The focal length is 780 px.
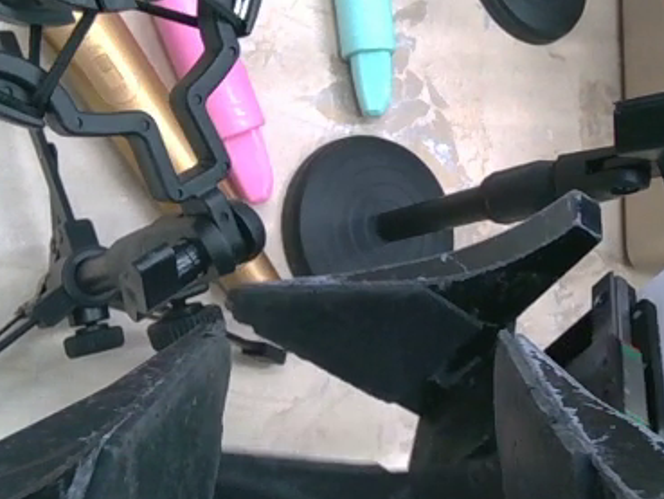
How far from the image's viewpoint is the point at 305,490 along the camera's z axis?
19.3cm

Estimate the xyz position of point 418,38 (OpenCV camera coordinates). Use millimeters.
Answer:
(56, -134, 483)

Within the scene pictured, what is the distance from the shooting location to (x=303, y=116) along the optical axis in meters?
0.432

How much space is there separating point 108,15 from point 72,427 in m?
0.291

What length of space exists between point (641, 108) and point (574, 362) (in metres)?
0.093

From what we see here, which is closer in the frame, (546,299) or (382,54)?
(382,54)

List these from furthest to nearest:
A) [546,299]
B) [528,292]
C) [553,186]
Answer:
[546,299], [553,186], [528,292]

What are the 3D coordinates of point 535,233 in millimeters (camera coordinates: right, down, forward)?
(61, -5, 227)

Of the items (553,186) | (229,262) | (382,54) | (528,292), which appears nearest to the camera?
(229,262)

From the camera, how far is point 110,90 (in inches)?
13.71

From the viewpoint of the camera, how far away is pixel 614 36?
0.588 meters

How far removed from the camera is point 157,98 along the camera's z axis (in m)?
0.357

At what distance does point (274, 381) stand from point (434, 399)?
0.170m

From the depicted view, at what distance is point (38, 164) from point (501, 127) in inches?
11.57

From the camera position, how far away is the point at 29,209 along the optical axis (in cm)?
35.4

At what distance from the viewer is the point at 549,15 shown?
0.533 m

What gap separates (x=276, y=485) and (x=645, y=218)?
43.0cm

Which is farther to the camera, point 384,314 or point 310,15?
point 310,15

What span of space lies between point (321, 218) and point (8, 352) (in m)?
0.162

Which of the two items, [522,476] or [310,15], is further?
[310,15]

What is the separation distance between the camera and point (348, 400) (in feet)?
1.397

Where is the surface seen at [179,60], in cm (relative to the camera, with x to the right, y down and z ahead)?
(-7.2, -9.0, 37.3)

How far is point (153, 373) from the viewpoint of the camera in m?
0.118
